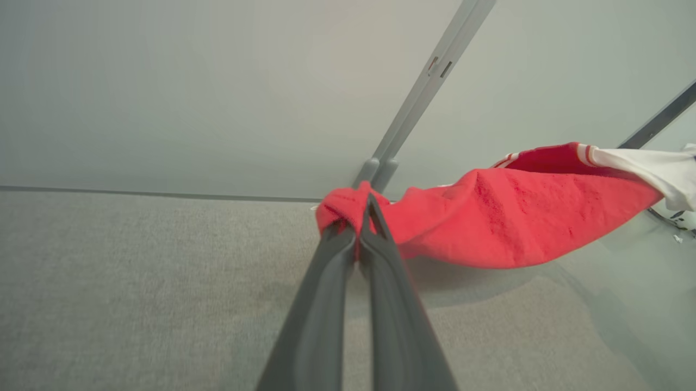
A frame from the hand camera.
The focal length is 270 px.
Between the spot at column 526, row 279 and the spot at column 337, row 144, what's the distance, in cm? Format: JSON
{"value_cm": 40.2}
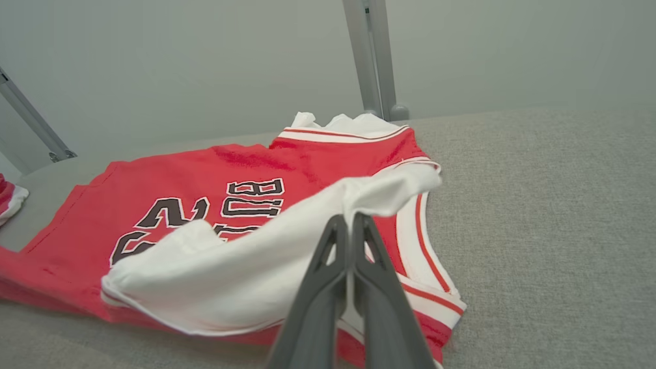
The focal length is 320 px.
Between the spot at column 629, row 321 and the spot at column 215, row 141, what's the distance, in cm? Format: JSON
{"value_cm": 51.4}
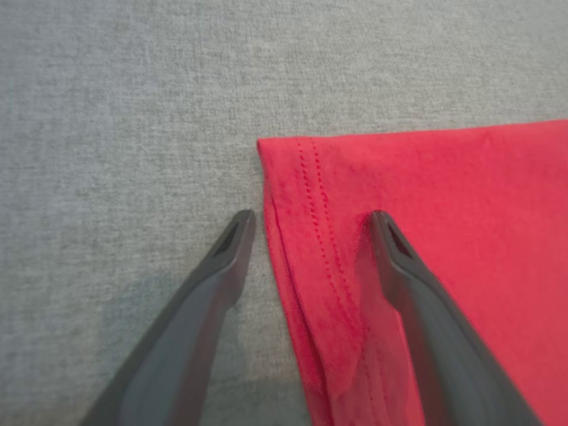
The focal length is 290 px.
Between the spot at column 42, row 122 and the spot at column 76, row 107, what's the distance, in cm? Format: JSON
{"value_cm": 1.1}
